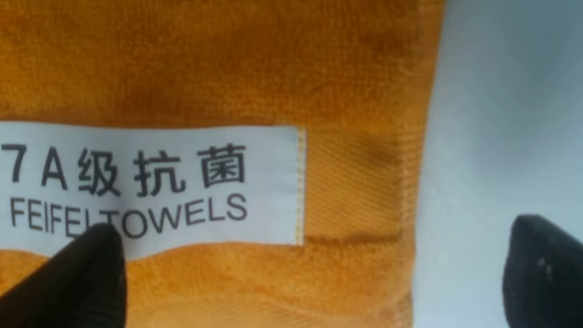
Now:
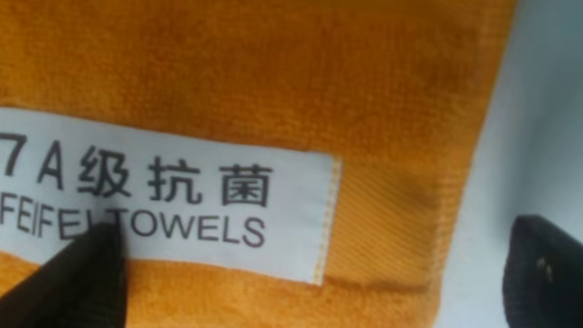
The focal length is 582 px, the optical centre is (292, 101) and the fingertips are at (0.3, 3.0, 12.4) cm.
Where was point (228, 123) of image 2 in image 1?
[201, 109]
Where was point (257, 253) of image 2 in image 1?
[242, 225]
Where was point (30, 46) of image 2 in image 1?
[23, 62]
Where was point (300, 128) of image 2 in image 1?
[264, 105]
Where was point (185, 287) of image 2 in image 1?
[184, 263]
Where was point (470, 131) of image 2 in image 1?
[421, 90]
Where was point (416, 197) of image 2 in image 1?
[377, 155]
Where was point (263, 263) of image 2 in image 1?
[248, 233]
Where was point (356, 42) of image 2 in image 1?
[308, 23]
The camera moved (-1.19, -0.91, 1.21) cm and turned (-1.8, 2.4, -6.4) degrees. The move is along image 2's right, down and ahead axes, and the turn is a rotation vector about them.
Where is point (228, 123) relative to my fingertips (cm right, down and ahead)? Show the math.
Match in image 1: (201, 109)
Lens distortion: small
Without the rotation = (201, 109) rotated by (1.8, -2.4, 6.4) degrees = (177, 79)
Disparity in x = 177 - 228 = -51 px
Pixels from centre = 177 - 292 = -115 px
Depth = (focal length * move right - pixels from centre * move ahead) / disparity = (582 * (-1.19) - (-115) * 1.21) / (-51) = (-692.58 - (-139.15)) / (-51) = -553.43 / (-51) = 10.9 cm
Right of the camera = (x - centre x) * depth / focal length = (228 - 292) * 10.9 / 582 = -1.2 cm
Down from the camera = (y - centre y) * depth / focal length = (123 - 101) * 10.9 / 582 = 0.4 cm
From the fingertips = (right, down, depth) - fingertips = (-1.2, 0.4, 10.9) - (0.3, 3.0, 12.4) = (-1.5, -2.6, -1.5) cm
If I closed now, would that point be between the fingertips? no
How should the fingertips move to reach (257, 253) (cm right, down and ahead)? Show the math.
Match in image 1: (242, 225)
Lens distortion: small
Without the rotation = (242, 225) rotated by (1.8, -2.4, 6.4) degrees = (205, 199)
Disparity in y = 199 - 253 = -54 px
Pixels from centre = 199 - 101 = 98 px
Depth = (focal length * move down - pixels from centre * move ahead) / disparity = (582 * (-0.91) - 98 * 1.21) / (-54) = (-529.62 - 118.58) / (-54) = -648.2 / (-54) = 12.0 cm
Right of the camera = (x - centre x) * depth / focal length = (257 - 292) * 12.0 / 582 = -0.7 cm
Down from the camera = (y - centre y) * depth / focal length = (253 - 101) * 12.0 / 582 = 3.1 cm
From the fingertips = (right, down, depth) - fingertips = (-0.7, 3.1, 12.0) - (0.3, 3.0, 12.4) = (-1.0, 0.1, -0.4) cm
If I closed now, would that point be between the fingertips? yes
